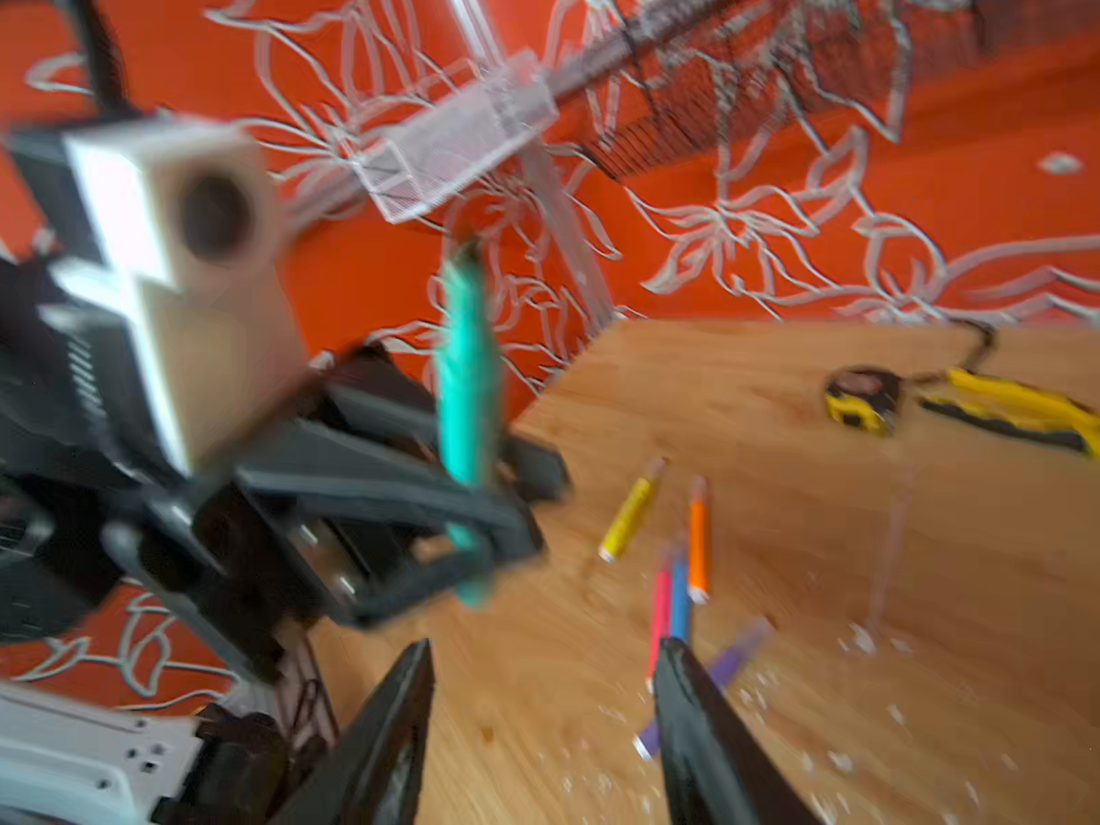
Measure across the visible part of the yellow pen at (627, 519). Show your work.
Real span: about 14.1 cm
Edge pixels: (605, 561), (662, 457)
Apparent span = sqrt((662 - 605)^2 + (561 - 457)^2) = 119 px
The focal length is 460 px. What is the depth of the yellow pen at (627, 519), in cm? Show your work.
Distance = focal length * real span / apparent span = 460 * 14.1 / 119 = 54.5 cm
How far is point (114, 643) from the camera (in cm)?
55.6
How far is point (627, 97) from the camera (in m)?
0.62
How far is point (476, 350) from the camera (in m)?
0.10
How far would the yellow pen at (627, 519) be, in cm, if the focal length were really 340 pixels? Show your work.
Distance = focal length * real span / apparent span = 340 * 14.1 / 119 = 40.3 cm
